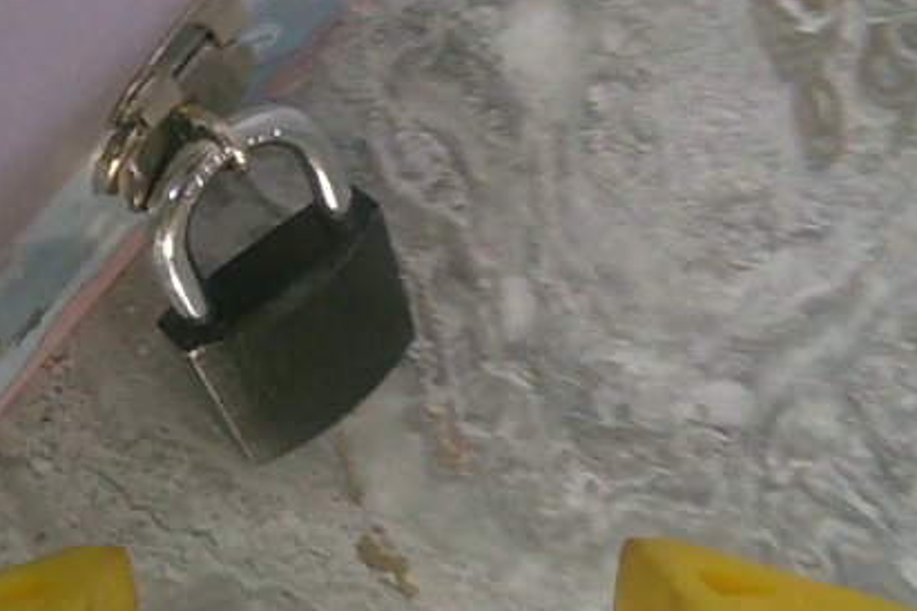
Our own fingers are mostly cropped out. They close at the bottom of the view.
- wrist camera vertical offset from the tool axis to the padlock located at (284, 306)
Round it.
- Up: 2 centimetres.
